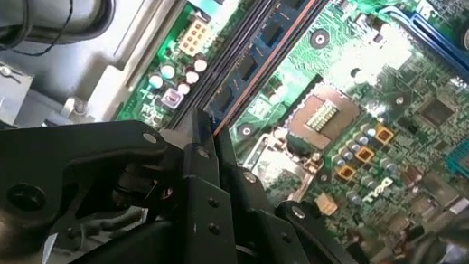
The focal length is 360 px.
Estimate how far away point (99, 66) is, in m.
0.237
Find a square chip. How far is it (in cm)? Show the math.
Pixel: (434, 111)
Edge pixels: (427, 121), (443, 103)
Apparent size = √((443 − 427)² + (121 − 103)²) = 24 px
Actual size ≈ 1.6 cm
Depth = focal length × actual size / apparent size = 360 × 1.6 / 24 = 24.0 cm
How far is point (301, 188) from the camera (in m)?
0.263
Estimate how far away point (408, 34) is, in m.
0.220
